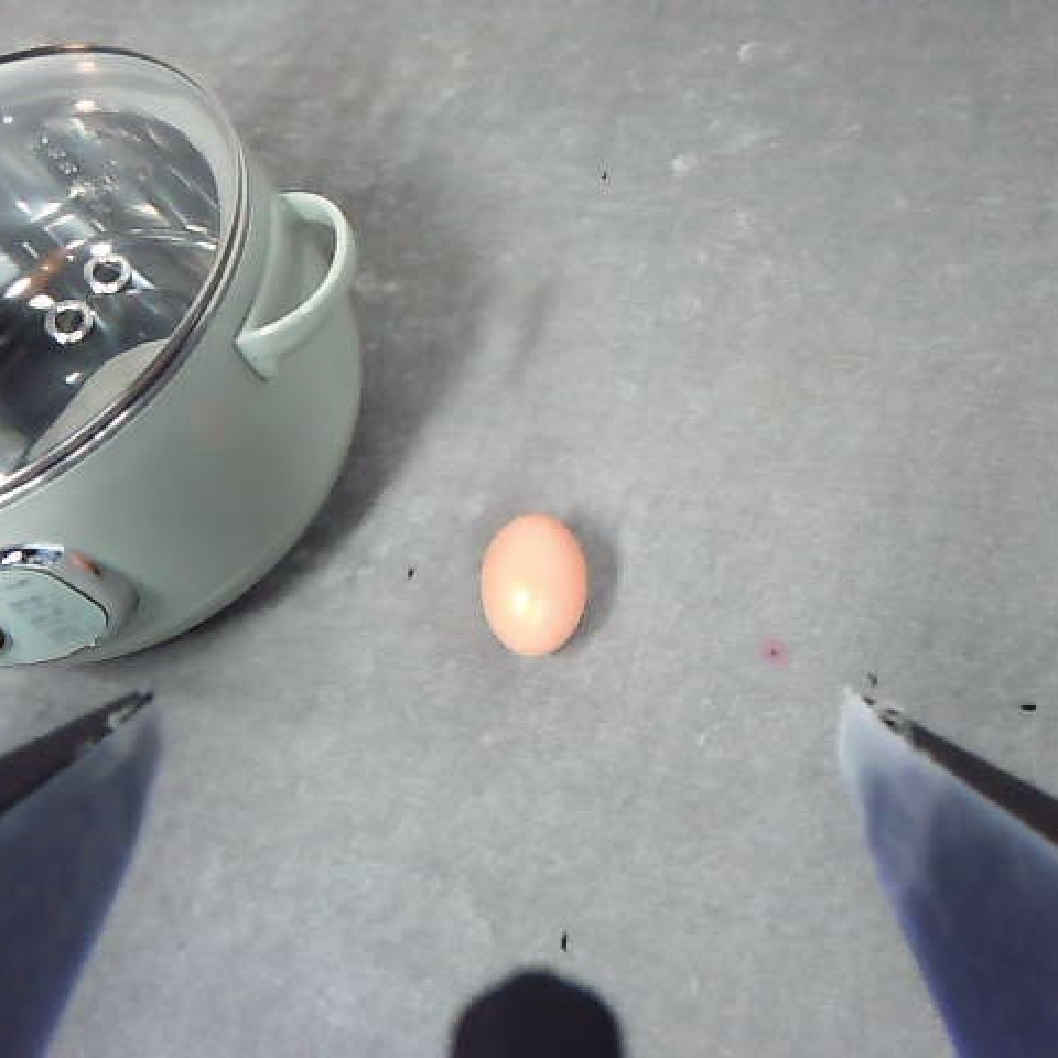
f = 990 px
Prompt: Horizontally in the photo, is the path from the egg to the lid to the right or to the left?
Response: left

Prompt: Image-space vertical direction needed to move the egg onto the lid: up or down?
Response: up

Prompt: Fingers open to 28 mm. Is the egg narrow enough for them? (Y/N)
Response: N.

